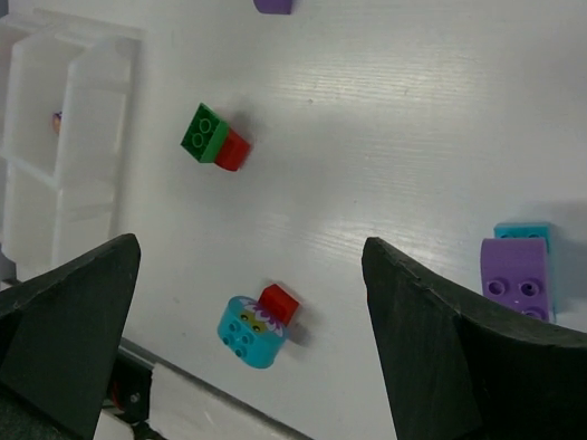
If the robot grabbed the small green plastic brick at column 207, row 133 when it meant to grab the purple brick at column 515, row 264, did it err to the right or left?
a) right
b) left
Answer: b
For an arm entering from the right edge of the camera's view, which of the small green plastic brick at column 207, row 133 or the purple brick at column 515, row 264 is first in line?
a) the small green plastic brick
b) the purple brick
Answer: b
In a nearest-first ordering of the purple brick at column 515, row 264 and the small green plastic brick at column 207, row 133 by distance from the camera, would placing the small green plastic brick at column 207, row 133 second be correct or wrong?
a) correct
b) wrong
Answer: a
